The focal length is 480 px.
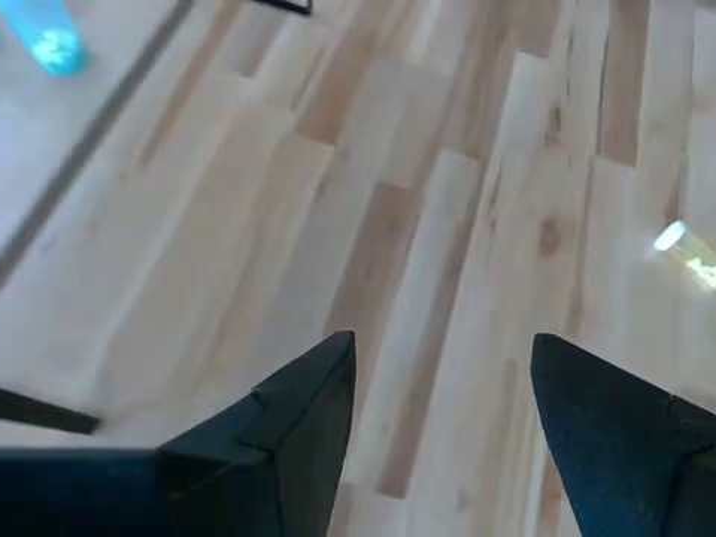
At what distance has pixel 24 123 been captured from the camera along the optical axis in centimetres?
23.7

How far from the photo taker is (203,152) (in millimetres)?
408

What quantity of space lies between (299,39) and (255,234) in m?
0.21

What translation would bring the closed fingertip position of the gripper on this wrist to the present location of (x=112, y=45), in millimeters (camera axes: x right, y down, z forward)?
(-145, -133, 149)

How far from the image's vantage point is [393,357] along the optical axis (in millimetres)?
346

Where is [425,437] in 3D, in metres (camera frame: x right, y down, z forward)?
(0.047, 0.115, 0.325)

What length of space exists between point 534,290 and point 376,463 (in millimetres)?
176

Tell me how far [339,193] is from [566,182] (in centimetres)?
19.7

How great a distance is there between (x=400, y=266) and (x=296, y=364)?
0.29 m

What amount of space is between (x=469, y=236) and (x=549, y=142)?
0.420 ft

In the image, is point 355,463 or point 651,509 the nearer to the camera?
point 651,509

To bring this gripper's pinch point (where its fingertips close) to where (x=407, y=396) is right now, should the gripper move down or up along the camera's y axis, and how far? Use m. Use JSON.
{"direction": "down", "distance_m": 0.069}

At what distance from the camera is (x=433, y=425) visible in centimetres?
32.8

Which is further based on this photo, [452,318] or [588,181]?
[588,181]

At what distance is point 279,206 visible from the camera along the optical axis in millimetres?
391

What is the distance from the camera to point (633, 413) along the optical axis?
6.5 cm

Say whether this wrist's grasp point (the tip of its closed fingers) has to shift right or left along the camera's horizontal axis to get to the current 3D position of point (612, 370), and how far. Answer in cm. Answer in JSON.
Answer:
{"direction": "right", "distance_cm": 2.3}

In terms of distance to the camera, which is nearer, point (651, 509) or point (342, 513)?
point (651, 509)

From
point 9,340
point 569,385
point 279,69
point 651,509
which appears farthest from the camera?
point 279,69

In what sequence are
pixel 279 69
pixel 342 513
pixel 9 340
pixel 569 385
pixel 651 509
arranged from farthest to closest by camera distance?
pixel 279 69 > pixel 9 340 > pixel 342 513 > pixel 569 385 > pixel 651 509

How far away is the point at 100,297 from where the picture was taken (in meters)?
0.36

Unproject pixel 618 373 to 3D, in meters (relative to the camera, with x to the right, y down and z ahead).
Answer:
(0.045, 0.018, 0.079)

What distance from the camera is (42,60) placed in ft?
0.81

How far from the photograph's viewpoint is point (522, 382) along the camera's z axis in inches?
13.38

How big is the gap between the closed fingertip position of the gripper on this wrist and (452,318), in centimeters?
25.5

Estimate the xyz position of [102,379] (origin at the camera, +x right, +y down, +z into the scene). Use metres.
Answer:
(-0.168, 0.074, 0.337)

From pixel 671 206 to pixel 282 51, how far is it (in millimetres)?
379
